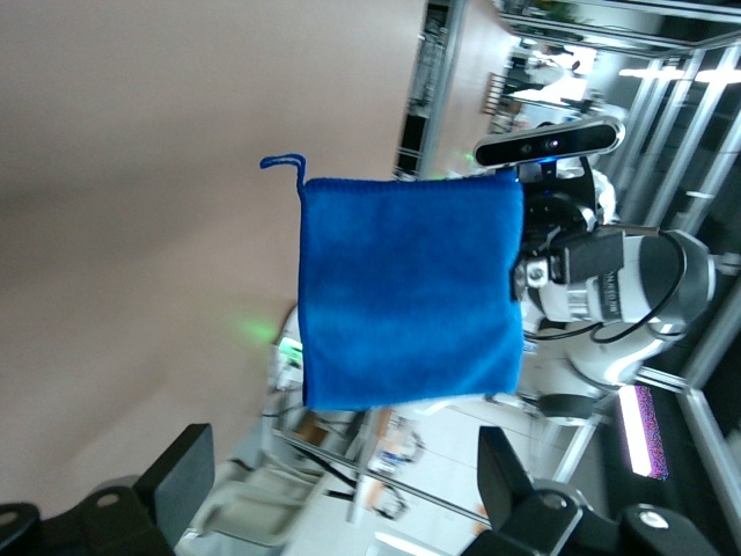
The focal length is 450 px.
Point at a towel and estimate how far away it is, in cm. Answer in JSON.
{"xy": [410, 317], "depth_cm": 27.4}
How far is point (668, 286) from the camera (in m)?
0.379
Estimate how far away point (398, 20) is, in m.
1.224
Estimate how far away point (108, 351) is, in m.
0.570
